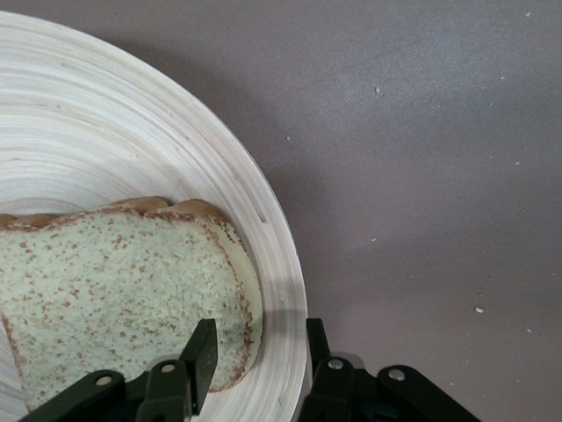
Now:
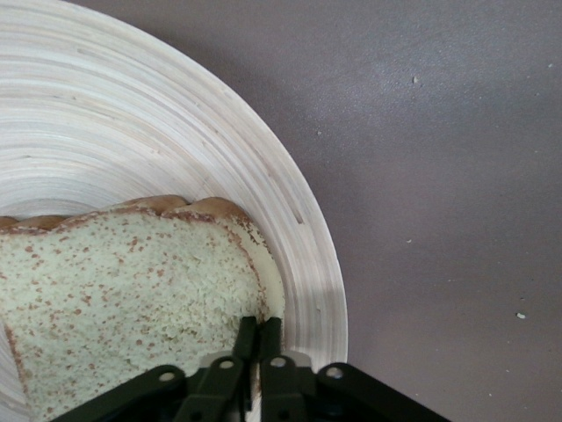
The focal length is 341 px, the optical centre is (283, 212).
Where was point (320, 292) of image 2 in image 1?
[283, 286]
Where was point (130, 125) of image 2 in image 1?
[110, 131]
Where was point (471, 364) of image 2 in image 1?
[433, 355]
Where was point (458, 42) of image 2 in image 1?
[417, 55]
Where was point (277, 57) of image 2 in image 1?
[249, 68]
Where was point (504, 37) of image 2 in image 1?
[460, 51]
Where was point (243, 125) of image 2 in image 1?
[211, 133]
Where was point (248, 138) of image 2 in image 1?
[215, 144]
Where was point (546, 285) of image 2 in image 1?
[502, 281]
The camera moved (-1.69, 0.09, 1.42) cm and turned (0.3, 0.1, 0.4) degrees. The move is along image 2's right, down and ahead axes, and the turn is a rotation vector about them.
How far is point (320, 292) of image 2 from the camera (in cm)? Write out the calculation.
Same point in image 1: (283, 286)
Lens distortion: small
Without the rotation = (283, 286) rotated by (-0.3, -0.1, -0.4) degrees = (283, 288)
Shift in x = 283 - 320 = -37 px
Pixels from centre = 283 - 283 = 0 px
Depth = (focal length × move right - pixels from centre × move ahead) / shift = (341 × (-1.69) - 0 × 1.42) / (-37) = (-576.29 - 0) / (-37) = -576.29 / (-37) = 15.6 cm
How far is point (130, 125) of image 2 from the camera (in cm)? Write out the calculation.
Same point in image 1: (110, 131)
Lens distortion: small
Without the rotation = (110, 131) rotated by (-0.3, -0.1, -0.4) degrees = (109, 134)
Shift in x = 109 - 130 = -21 px
Pixels from centre = 109 - 283 = -174 px
Depth = (focal length × move right - pixels from centre × move ahead) / shift = (341 × (-1.69) - (-174) × 1.42) / (-21) = (-576.29 - (-247.08)) / (-21) = -329.21 / (-21) = 15.7 cm
